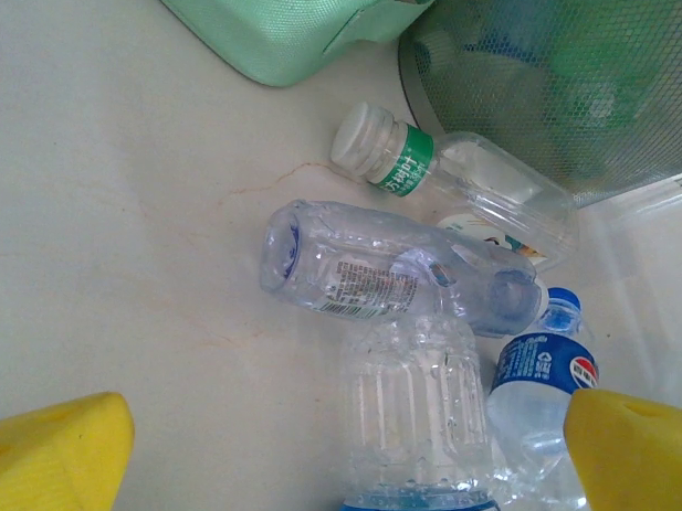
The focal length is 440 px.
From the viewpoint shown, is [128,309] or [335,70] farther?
[335,70]

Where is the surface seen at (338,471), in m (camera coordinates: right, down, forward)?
(-0.001, 0.098, 0.196)

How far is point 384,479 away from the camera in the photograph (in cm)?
17.5

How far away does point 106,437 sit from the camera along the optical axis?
3.36 inches

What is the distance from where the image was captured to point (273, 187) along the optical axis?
0.747ft

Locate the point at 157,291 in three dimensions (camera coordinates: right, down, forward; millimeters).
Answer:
(-75, 15, 176)

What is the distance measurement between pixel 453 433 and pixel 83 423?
0.14 m

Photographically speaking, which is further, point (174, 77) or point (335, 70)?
point (335, 70)

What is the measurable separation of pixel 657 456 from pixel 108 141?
206mm

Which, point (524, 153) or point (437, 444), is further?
point (524, 153)

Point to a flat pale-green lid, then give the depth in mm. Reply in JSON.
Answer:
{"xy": [295, 32], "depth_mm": 217}

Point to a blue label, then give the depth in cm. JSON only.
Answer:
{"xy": [538, 374], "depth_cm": 23.0}

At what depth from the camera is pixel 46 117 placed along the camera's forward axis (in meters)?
0.17

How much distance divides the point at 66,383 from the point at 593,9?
295mm

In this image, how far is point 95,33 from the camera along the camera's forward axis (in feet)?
0.65

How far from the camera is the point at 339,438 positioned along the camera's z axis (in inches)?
7.93

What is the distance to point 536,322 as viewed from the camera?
25.6cm

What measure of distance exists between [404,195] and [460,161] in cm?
3.8

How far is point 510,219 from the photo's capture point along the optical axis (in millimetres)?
259
